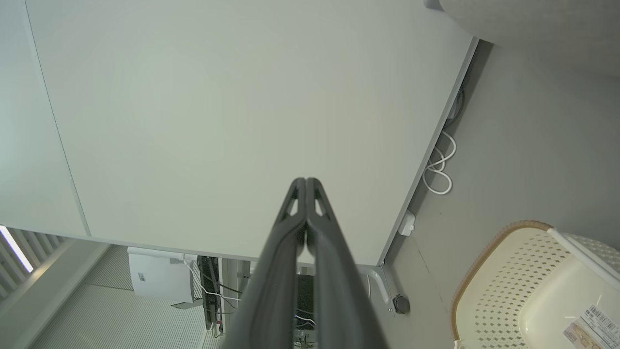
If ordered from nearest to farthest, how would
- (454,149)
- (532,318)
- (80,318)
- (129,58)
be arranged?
(532,318), (129,58), (454,149), (80,318)

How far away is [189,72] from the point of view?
0.623 metres

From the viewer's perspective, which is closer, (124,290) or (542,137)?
(542,137)

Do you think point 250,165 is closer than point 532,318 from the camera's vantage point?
No

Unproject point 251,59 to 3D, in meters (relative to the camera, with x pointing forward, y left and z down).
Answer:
(0.612, 0.147, -0.293)

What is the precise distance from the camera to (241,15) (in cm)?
56.4

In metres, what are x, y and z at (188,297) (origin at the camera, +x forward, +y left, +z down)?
(1.197, 0.612, 0.641)

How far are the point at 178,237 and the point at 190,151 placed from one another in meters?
0.384

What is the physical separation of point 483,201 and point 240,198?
0.726 metres

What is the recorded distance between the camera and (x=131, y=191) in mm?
799

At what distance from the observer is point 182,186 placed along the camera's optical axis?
0.792m

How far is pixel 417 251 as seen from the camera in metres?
0.854

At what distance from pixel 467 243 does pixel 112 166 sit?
1096 mm

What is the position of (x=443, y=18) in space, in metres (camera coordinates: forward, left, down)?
(0.575, -0.341, -0.385)

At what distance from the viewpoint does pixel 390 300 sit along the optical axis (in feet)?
2.869

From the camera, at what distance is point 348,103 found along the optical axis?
67.3 centimetres

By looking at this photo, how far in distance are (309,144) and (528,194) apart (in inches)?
21.40

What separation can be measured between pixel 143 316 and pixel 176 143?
2.049 meters

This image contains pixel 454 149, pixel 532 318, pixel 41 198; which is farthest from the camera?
pixel 41 198

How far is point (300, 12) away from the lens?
22.22 inches

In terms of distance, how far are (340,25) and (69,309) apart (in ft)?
9.448

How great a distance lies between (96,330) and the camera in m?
1.801

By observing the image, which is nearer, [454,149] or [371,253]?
[454,149]
